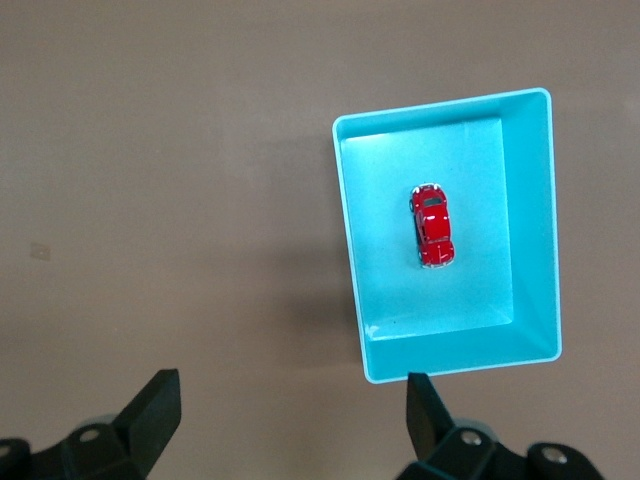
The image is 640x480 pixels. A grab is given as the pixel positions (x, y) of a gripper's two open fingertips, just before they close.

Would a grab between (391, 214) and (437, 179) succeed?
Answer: No

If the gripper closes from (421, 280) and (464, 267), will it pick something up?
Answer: No

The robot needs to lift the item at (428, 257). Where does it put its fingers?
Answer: [[408, 228], [451, 220]]

